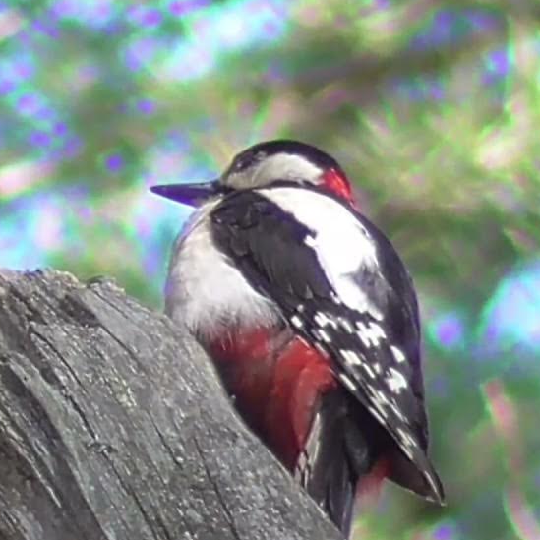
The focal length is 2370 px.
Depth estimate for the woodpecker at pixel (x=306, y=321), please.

78.2 centimetres

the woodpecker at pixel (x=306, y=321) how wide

7.1 centimetres

